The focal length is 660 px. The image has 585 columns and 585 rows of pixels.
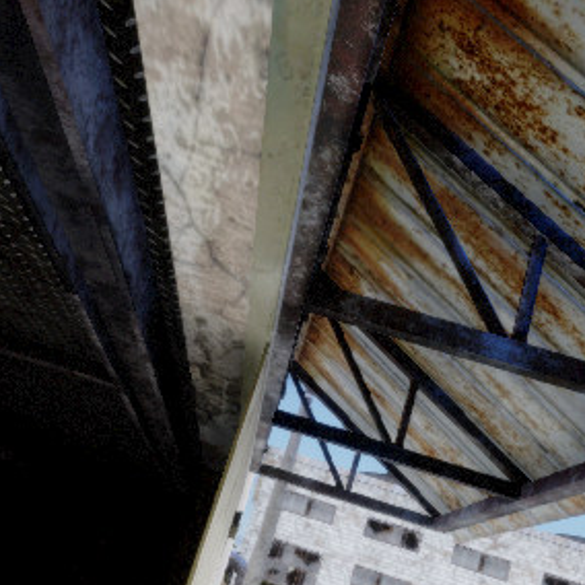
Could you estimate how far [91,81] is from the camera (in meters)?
1.37

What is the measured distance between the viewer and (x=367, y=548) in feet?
104

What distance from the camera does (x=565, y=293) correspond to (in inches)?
96.4

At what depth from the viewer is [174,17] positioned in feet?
3.73

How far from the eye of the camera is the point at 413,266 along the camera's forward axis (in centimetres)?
310

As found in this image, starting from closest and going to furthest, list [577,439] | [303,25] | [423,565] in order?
[303,25] < [577,439] < [423,565]

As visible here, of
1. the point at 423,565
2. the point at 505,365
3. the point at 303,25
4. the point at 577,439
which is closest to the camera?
the point at 303,25

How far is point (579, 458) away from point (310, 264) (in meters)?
1.81

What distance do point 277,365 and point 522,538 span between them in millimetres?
34444

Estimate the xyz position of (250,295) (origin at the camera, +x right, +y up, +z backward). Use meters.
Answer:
(-0.13, -0.02, -1.91)

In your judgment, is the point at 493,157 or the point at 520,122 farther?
the point at 493,157

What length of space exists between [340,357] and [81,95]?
3245 millimetres

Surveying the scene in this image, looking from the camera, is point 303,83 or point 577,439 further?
point 577,439

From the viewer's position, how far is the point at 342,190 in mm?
3178

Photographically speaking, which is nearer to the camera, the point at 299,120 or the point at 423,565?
the point at 299,120

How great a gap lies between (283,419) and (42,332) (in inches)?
51.5

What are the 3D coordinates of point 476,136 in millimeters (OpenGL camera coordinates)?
(588, 476, -2357)

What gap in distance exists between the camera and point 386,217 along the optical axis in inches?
119

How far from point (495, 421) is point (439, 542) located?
105ft

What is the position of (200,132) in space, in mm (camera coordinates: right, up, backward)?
(-187, 299, -1364)

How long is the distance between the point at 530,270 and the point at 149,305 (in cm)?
126

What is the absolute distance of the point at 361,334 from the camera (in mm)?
3936

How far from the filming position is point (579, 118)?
2.02 m
